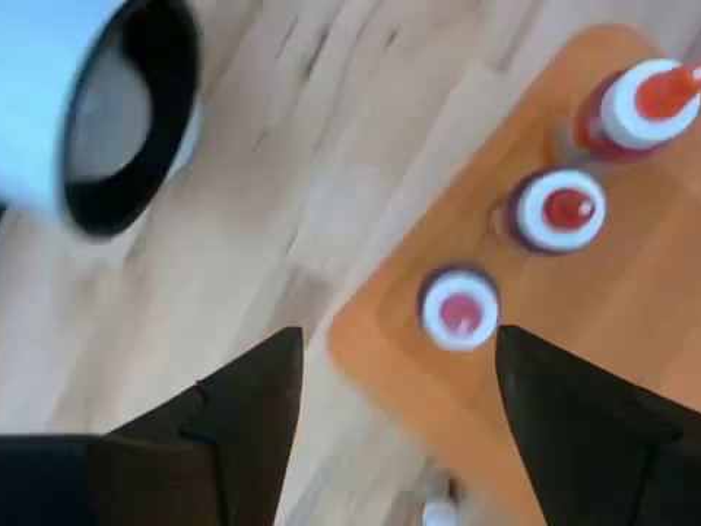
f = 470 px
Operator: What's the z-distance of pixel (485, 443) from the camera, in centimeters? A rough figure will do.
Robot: 27 cm
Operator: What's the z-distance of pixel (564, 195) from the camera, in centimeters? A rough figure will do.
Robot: 16 cm
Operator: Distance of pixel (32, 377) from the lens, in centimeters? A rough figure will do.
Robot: 33 cm
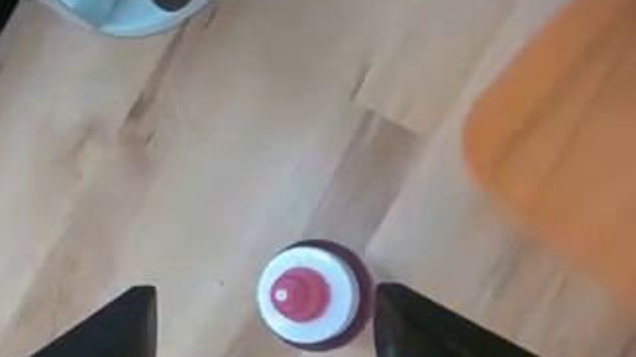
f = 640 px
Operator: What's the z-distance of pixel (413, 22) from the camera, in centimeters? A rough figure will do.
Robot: 29 cm
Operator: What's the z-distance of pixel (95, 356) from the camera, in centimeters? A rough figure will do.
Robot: 7 cm
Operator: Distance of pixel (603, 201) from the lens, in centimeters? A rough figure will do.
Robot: 26 cm
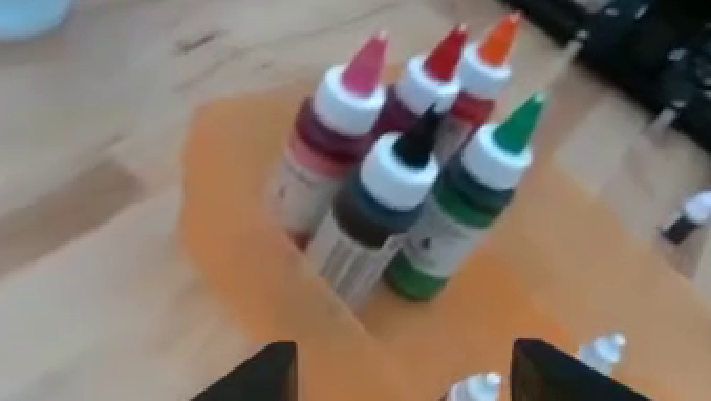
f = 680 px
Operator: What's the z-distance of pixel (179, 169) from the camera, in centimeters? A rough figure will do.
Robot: 37 cm
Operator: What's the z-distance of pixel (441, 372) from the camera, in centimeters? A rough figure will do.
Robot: 34 cm
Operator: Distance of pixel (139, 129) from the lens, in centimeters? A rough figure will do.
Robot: 38 cm
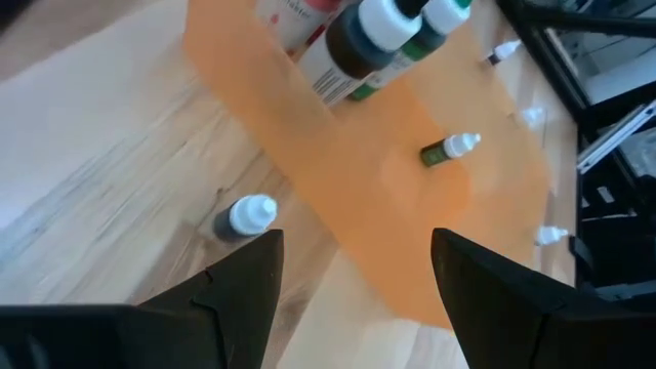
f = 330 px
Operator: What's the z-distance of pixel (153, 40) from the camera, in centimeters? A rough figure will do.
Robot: 19 cm
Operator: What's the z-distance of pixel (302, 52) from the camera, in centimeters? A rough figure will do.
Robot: 20 cm
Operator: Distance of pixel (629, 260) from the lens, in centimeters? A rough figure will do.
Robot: 135 cm
